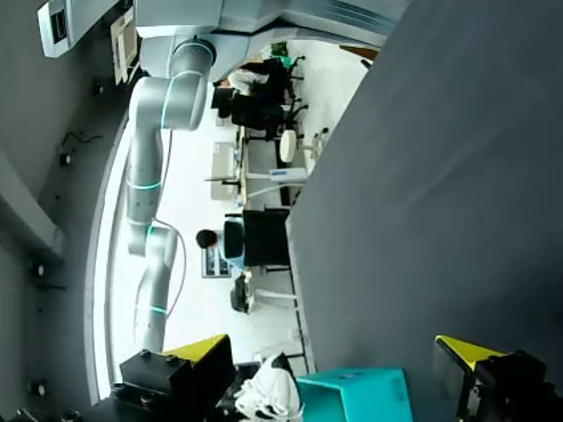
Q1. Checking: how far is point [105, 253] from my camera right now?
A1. about 2.77 m

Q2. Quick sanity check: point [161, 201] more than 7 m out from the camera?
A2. no

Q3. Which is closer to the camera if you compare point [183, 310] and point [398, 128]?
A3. point [398, 128]

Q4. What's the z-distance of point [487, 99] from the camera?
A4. about 0.29 m

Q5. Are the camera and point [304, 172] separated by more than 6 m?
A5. no

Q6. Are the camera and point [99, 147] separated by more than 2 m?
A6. yes

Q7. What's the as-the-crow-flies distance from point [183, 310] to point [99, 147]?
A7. about 2.58 m

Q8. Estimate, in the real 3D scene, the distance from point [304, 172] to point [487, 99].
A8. about 3.10 m

